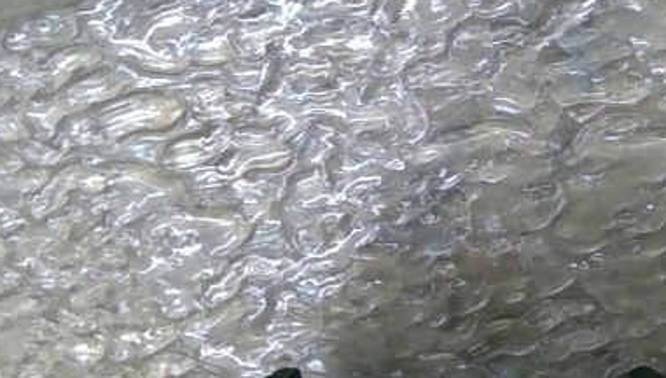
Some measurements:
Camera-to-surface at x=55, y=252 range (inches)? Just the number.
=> 7.1
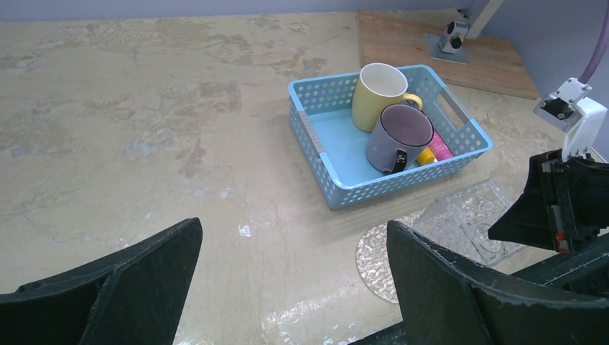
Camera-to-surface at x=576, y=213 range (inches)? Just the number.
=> 11.7
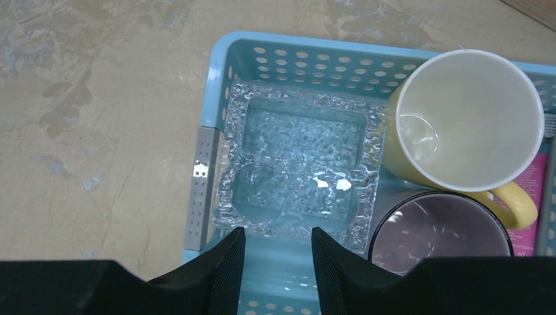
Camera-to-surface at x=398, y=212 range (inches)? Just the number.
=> 10.1
